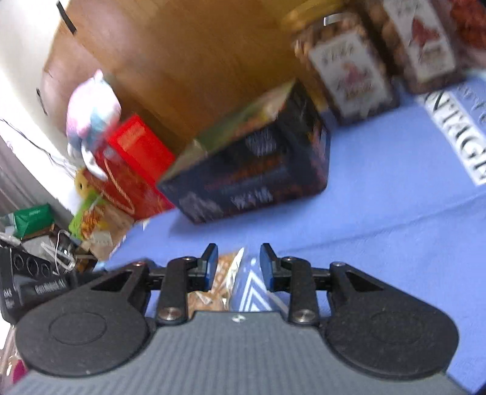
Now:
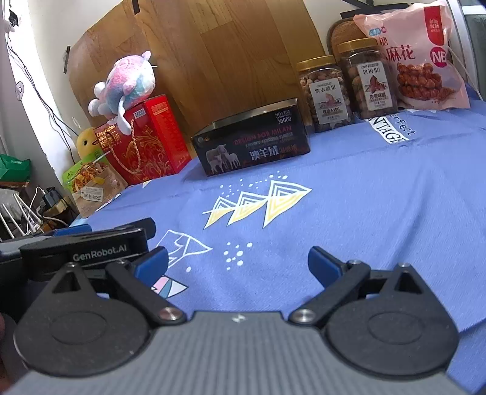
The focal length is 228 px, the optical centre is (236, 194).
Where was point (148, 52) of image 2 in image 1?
[98, 72]
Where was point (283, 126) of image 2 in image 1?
[266, 159]
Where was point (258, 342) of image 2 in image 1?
on the gripper
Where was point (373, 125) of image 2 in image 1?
[432, 114]
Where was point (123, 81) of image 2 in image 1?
[75, 125]
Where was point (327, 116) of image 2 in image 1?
[352, 100]
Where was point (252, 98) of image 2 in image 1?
[241, 87]
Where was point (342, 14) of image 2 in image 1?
out of view
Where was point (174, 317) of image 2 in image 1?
on the gripper
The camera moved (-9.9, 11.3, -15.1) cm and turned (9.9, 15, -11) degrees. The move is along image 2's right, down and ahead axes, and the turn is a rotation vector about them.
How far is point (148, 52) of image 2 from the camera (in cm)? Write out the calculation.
In image 1: (98, 72)
Lens distortion: too large to triangulate
Depth ≈ 46.5 cm
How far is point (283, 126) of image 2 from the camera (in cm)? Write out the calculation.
In image 1: (266, 159)
Lens distortion: small
Corrected for the turn = (266, 159) rotated by (-9.9, -15, 11) degrees = (208, 199)
Parallax in x = 208 - 283 = -75 px
Pixels from centre = 208 - 236 = -28 px
Depth = (focal length × move right - pixels from centre × move ahead) / parallax = (228 × (-9.9) - (-28) × (-15.1)) / (-75) = (-2257.2 - 422.8) / (-75) = -2680 / (-75) = 35.7 cm
